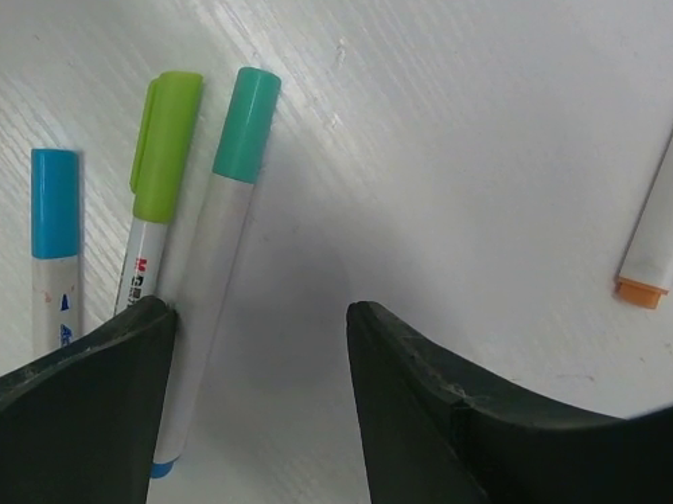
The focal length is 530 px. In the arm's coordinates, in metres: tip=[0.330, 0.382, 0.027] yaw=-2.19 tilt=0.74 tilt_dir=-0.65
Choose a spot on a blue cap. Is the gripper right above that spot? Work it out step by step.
Blue cap: pixel (54, 202)
Where the gripper would land: (257, 302)
Offset right in the image ~ -0.056 m
Offset up in the image ~ 0.031 m
Image right, in the arm's axes = (cos(yaw), sin(yaw)) = (cos(-2.19), sin(-2.19)) = (-0.580, -0.814)
Image up, in the arm's axes = (-sin(yaw), cos(yaw)) = (0.814, -0.580)
Move = offset right * image right + offset up * image up = -0.056 * (-0.580, -0.814) + 0.031 * (0.814, -0.580) = (0.058, 0.028) m
New position = tip + move = (0.330, 0.382) + (0.058, 0.028) = (0.388, 0.410) m
Distance to move = sqrt(0.058**2 + 0.028**2) = 0.064 m
Lined up (within 0.02 m)? 0.064 >= 0.02, so no
